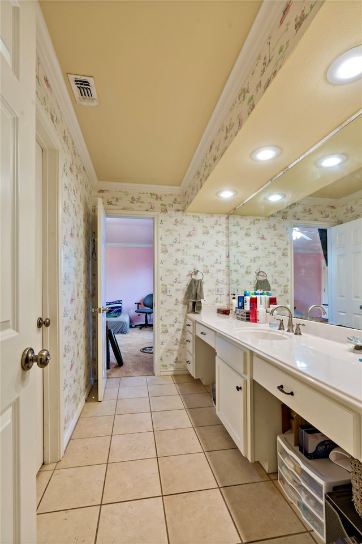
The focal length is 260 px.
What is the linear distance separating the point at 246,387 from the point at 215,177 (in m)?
1.64

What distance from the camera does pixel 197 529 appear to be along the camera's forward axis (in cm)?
121

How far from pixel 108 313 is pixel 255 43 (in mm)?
6039

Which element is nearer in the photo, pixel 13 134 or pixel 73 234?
pixel 13 134

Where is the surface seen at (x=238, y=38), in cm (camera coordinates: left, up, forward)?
(-30, 120, 133)

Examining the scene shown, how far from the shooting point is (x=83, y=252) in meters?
2.64

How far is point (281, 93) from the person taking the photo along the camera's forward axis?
123 cm

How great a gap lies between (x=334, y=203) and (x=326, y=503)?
5.10 feet

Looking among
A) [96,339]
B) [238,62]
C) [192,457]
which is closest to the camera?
[238,62]

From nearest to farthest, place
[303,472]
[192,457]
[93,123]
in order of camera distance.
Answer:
[303,472], [192,457], [93,123]

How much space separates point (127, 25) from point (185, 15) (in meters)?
0.29

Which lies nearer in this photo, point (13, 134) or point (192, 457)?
point (13, 134)

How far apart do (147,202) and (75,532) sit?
296 centimetres

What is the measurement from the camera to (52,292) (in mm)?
1686

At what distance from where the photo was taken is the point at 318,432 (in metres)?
1.28

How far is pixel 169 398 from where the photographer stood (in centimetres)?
261

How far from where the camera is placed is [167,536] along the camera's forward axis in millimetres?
1177

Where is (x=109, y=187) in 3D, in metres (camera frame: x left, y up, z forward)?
(0.89, 1.05, 3.21)

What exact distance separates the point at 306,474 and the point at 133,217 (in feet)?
9.47

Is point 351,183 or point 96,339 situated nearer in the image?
point 351,183

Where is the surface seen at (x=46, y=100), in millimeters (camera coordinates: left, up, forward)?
(777, 989, 1480)

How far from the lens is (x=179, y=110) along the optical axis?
1870 mm

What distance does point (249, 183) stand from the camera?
2.34 metres
